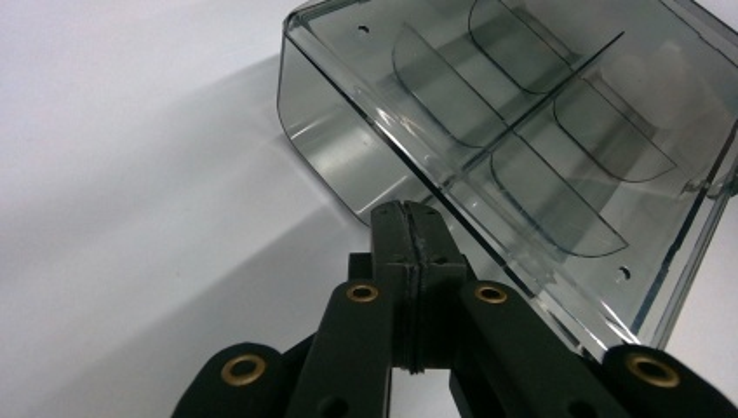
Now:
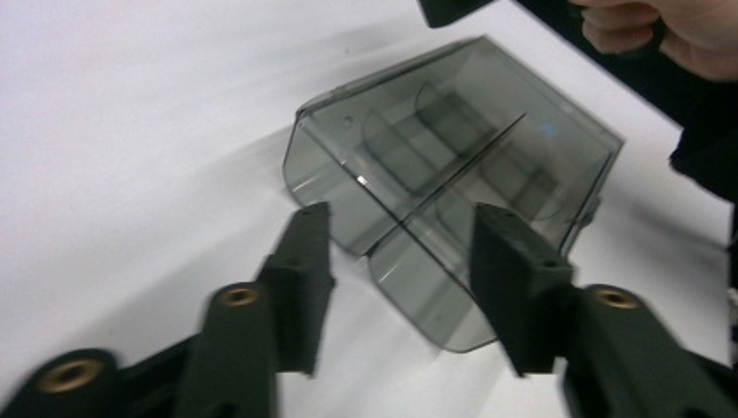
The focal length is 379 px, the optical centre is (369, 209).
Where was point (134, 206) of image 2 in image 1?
[255, 268]
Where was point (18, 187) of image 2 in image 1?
[113, 252]
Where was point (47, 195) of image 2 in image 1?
[149, 262]
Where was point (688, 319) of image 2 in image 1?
out of view
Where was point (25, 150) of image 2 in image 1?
[114, 195]
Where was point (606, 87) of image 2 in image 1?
out of view
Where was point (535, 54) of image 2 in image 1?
out of view
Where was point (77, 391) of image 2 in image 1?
on the gripper
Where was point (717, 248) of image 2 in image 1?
out of view
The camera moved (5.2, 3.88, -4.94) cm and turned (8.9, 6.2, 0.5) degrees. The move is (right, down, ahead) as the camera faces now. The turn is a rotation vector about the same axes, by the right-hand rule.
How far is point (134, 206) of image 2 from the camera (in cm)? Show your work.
Match in image 1: (255, 268)
Lens distortion: small
Without the rotation = (255, 268) rotated by (-8.9, -6.2, -0.5) degrees = (204, 335)
Disparity in y = 335 - 206 = 129 px
Pixels from centre = 335 - 209 = 126 px
Depth = (focal length × move down - pixels from centre × move ahead) / disparity = (379 × 3.88 - 126 × (-4.94)) / 129 = (1470.52 - (-622.44)) / 129 = 2092.96 / 129 = 16.2 cm
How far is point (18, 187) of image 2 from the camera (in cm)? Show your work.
Match in image 1: (113, 252)
Lens distortion: small
Without the rotation = (113, 252) rotated by (-8.9, -6.2, -0.5) degrees = (39, 323)
Disparity in y = 323 - 187 = 136 px
Pixels from centre = 323 - 209 = 114 px
Depth = (focal length × move down - pixels from centre × move ahead) / disparity = (379 × 3.88 - 114 × (-4.94)) / 136 = (1470.52 - (-563.16)) / 136 = 2033.68 / 136 = 15.0 cm
